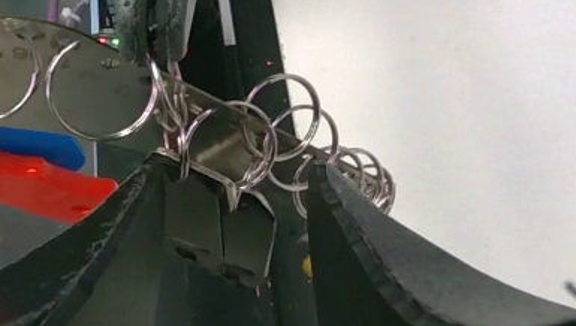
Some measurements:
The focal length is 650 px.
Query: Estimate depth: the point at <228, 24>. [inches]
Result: 22.1 inches.
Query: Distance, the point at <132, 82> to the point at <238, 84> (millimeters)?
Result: 395 millimeters.
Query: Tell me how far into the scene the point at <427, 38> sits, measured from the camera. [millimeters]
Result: 552 millimeters.
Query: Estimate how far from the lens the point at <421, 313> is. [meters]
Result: 0.071 meters.
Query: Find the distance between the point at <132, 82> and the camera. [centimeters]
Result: 14.8 centimeters.
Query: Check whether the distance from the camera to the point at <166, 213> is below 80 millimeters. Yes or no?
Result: No.
